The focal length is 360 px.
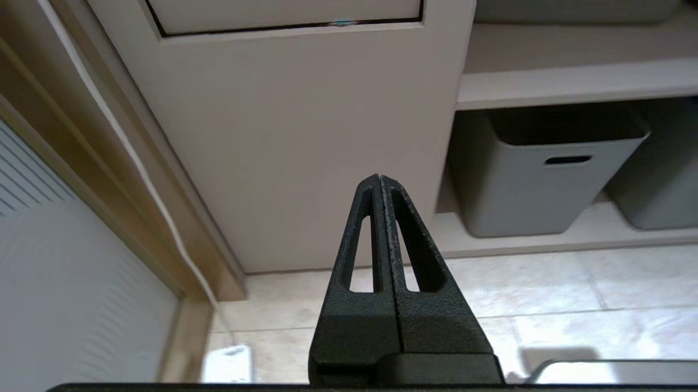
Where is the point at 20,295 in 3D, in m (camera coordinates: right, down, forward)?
(-0.339, 0.100, 0.367)

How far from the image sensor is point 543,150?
60.0 centimetres

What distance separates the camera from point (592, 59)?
55.0 centimetres

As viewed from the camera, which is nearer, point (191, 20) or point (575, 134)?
point (191, 20)

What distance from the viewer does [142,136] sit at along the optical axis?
440 millimetres

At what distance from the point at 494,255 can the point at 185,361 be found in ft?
2.297

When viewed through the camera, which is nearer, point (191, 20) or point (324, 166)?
point (191, 20)

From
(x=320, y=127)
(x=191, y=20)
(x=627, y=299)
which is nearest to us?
(x=191, y=20)

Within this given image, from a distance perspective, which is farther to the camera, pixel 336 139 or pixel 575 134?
pixel 575 134

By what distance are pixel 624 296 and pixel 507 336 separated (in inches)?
11.15

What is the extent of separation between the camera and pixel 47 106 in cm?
38.9

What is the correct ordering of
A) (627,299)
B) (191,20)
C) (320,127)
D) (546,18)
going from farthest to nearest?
(627,299) > (546,18) > (320,127) > (191,20)

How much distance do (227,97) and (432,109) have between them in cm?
27.3

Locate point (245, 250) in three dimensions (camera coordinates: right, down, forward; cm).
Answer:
(-21.5, 10.7, 74.6)

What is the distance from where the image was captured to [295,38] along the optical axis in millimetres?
404

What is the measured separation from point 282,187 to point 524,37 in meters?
0.486

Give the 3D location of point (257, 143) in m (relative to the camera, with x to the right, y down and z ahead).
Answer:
(-0.133, -0.082, 0.520)

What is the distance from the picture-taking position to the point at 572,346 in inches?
27.83

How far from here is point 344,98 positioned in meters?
0.468

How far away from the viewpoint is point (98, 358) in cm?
46.8

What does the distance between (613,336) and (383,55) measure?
729mm

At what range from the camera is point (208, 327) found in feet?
2.494

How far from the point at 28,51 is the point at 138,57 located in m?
0.096
